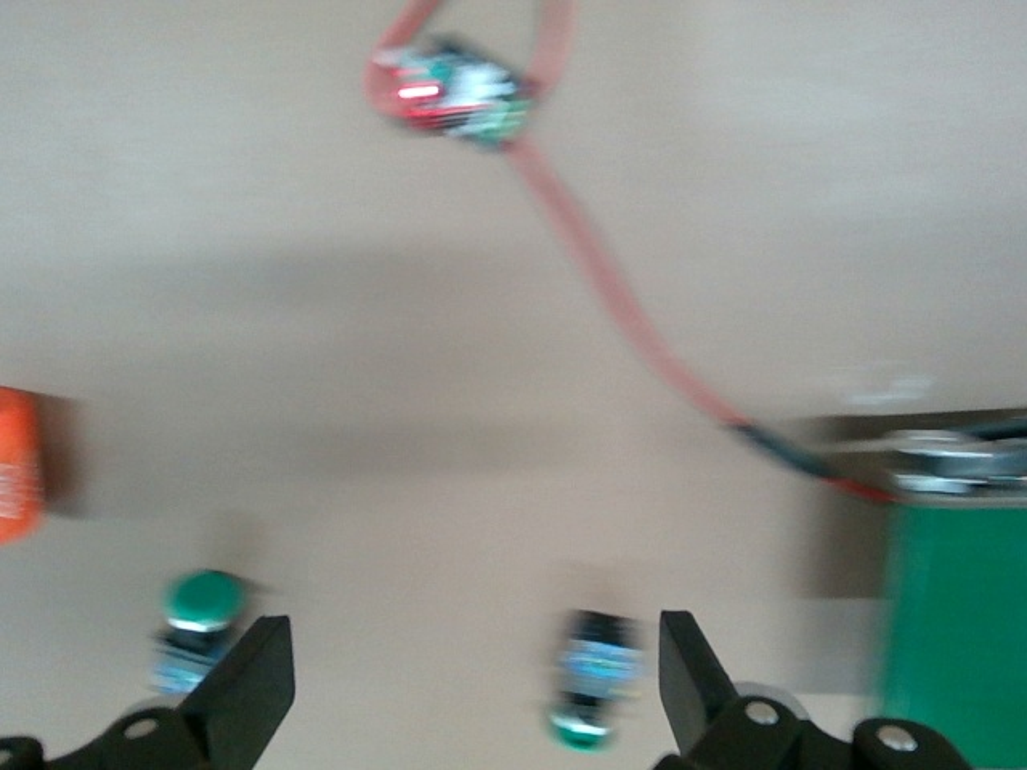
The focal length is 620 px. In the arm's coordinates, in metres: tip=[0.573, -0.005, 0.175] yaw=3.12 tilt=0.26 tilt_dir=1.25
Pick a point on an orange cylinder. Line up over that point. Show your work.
Orange cylinder: pixel (20, 432)
Spot straight below the gripper: (525, 393)
Offset right in the image ≈ -0.284 m
Offset up in the image ≈ -0.018 m
Image right, in the arm's axes = (cos(yaw), sin(yaw)) = (cos(3.12), sin(3.12)) = (-1.000, 0.022)
Image up, in the arm's axes = (-sin(yaw), cos(yaw)) = (-0.022, -1.000)
Move = offset right × image right + offset up × image up = -0.284 × (-1.000, 0.022) + (-0.018) × (-0.022, -1.000) = (0.284, 0.012) m
Target = tip + move = (0.573, -0.005) + (0.284, 0.012) = (0.857, 0.007) m
Distance to move = √(0.284² + 0.012²) = 0.284 m
Lined up already (within 0.02 m)? 0.284 ≥ 0.02, so no
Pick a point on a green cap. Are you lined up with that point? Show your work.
Green cap: pixel (204, 600)
Spot straight below the gripper: (525, 393)
Offset right in the image ≈ -0.192 m
Offset up in the image ≈ -0.123 m
Image right, in the arm's axes = (cos(yaw), sin(yaw)) = (cos(3.12), sin(3.12)) = (-1.000, 0.022)
Image up, in the arm's axes = (-sin(yaw), cos(yaw)) = (-0.022, -1.000)
Move = offset right × image right + offset up × image up = -0.192 × (-1.000, 0.022) + (-0.123) × (-0.022, -1.000) = (0.195, 0.119) m
Target = tip + move = (0.573, -0.005) + (0.195, 0.119) = (0.768, 0.114) m
Distance to move = √(0.195² + 0.119²) = 0.228 m
Lined up (within 0.02 m)? 0.228 ≥ 0.02, so no
